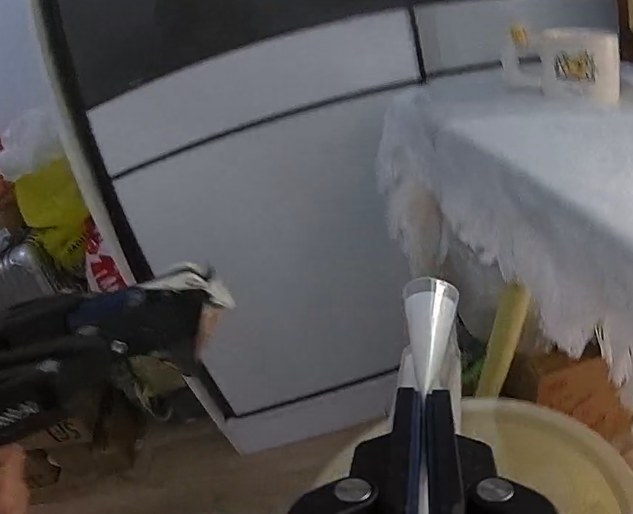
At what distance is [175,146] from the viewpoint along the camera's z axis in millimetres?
713

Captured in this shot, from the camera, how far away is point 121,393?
1.236 m

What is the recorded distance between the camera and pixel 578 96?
1.381 ft

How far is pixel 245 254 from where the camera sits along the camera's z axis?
81.4 centimetres

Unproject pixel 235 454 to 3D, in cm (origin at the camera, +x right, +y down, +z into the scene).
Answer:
(-22.9, 50.0, 107.8)

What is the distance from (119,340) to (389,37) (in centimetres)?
65.3

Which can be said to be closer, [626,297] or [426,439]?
[426,439]

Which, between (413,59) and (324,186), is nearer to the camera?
(413,59)

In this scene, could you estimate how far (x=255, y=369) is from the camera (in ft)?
3.094

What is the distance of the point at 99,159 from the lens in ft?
2.329

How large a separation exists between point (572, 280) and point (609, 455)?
0.122 metres

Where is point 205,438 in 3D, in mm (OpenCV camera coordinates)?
(-327, 488, 1154)

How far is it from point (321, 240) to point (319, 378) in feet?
1.094

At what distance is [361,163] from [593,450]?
602 millimetres

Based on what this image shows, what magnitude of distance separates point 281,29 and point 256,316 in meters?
0.528

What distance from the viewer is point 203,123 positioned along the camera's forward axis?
0.699 meters

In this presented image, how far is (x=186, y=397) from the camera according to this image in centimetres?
116.0

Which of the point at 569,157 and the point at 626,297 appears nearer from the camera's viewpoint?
the point at 626,297

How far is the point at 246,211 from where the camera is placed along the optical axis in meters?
0.776

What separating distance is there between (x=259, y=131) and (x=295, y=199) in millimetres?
133

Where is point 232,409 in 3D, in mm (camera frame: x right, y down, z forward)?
(-209, 349, 1001)

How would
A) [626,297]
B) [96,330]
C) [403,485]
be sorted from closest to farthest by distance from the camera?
[403,485]
[96,330]
[626,297]

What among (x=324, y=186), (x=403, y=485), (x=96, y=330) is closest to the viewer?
(x=403, y=485)
